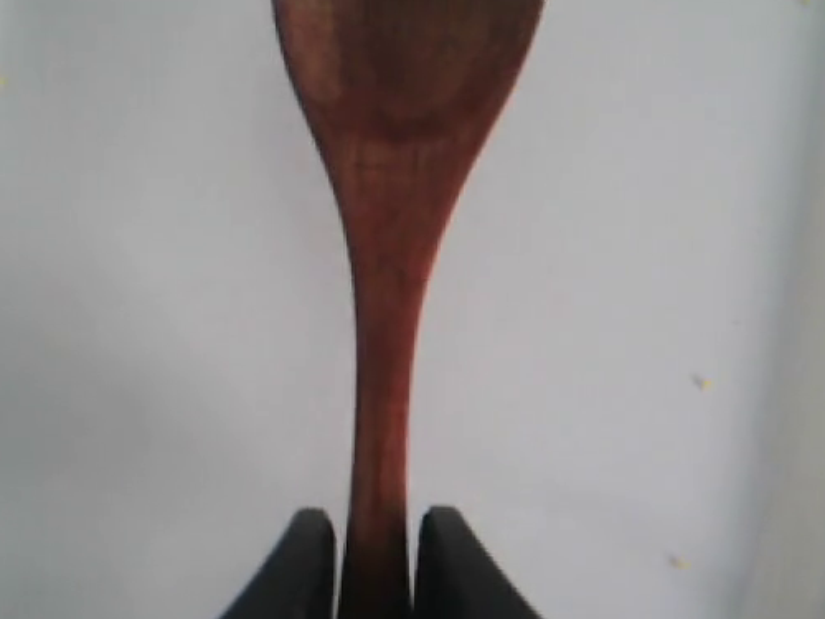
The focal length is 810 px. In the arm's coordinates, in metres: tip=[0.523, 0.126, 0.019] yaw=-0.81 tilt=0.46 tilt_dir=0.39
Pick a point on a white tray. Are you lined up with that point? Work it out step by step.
White tray: pixel (108, 363)
Where the gripper would land: (381, 567)
Offset right in the image ~ -0.043 m
Offset up in the image ~ 0.030 m
Image right, in the arm's axes = (cos(yaw), sin(yaw)) = (cos(-0.81), sin(-0.81)) = (0.689, -0.724)
Image up, in the arm's axes = (-sin(yaw), cos(yaw)) = (0.724, 0.689)
Move = offset right * image right + offset up * image up = -0.043 * (0.689, -0.724) + 0.030 * (0.724, 0.689) = (-0.008, 0.052) m
Goal = tip + move = (0.523, 0.126) + (-0.008, 0.052) = (0.515, 0.178) m
Distance to move = sqrt((-0.008)**2 + 0.052**2) = 0.053 m
Lined up (within 0.02 m)? 0.053 >= 0.02, so no
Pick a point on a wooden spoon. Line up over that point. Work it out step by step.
Wooden spoon: pixel (405, 71)
Where the gripper would land: (381, 567)
Offset right in the image ~ -0.003 m
Offset up in the image ~ 0.065 m
Image right, in the arm's axes = (cos(yaw), sin(yaw)) = (cos(-0.81), sin(-0.81)) = (0.689, -0.724)
Image up, in the arm's axes = (-sin(yaw), cos(yaw)) = (0.724, 0.689)
Move = offset right * image right + offset up * image up = -0.003 * (0.689, -0.724) + 0.065 * (0.724, 0.689) = (0.045, 0.047) m
Goal = tip + move = (0.523, 0.126) + (0.045, 0.047) = (0.568, 0.173) m
Distance to move = sqrt(0.045**2 + 0.047**2) = 0.065 m
Lined up before moving (within 0.02 m)? 0.065 >= 0.02, so no
